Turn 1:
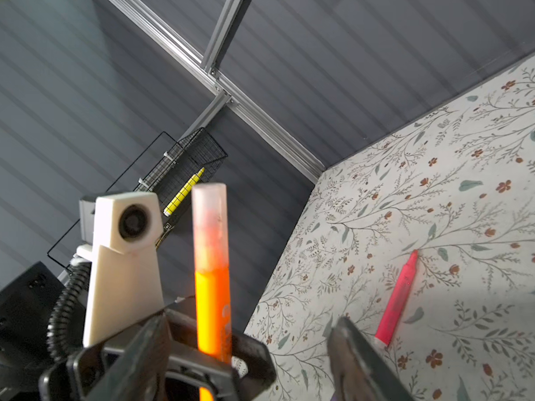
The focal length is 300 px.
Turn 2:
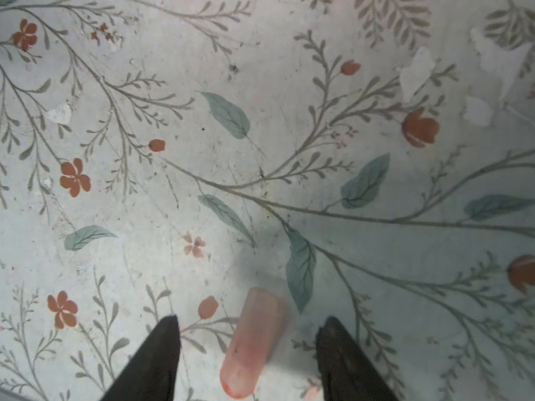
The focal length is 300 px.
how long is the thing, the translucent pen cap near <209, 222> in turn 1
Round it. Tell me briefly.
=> The longest side of the translucent pen cap near <209, 222> in turn 1 is approximately 4 centimetres.
